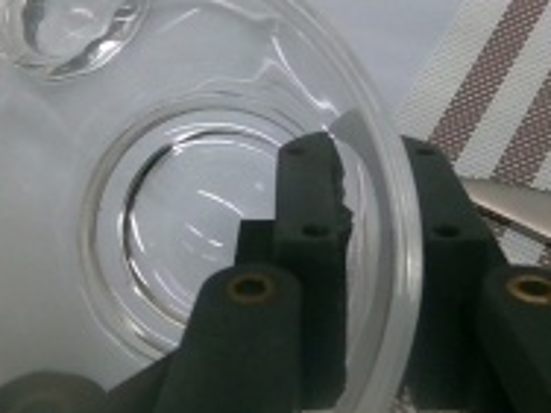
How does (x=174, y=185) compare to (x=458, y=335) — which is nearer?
(x=458, y=335)

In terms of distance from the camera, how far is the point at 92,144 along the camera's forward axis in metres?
0.17

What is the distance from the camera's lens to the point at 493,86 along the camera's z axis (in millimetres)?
198

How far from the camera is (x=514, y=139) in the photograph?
0.620ft

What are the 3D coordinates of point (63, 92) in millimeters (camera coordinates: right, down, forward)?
(-57, -31, 171)

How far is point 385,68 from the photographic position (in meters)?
0.21

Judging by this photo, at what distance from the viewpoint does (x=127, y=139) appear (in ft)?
0.56

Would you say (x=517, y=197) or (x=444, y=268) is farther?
(x=517, y=197)

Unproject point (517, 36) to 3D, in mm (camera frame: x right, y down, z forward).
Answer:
(80, -56, 202)

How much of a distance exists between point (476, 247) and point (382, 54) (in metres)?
0.15

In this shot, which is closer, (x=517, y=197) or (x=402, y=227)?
(x=402, y=227)

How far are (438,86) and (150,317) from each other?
11.4cm

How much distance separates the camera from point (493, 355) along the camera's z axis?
6.9 cm

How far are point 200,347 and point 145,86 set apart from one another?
0.12 metres

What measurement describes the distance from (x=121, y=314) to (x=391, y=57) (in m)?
0.12

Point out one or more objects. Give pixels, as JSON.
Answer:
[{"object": "glass", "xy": [45, 238]}]

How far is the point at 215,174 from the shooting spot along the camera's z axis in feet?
0.56

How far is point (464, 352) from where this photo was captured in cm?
8.0
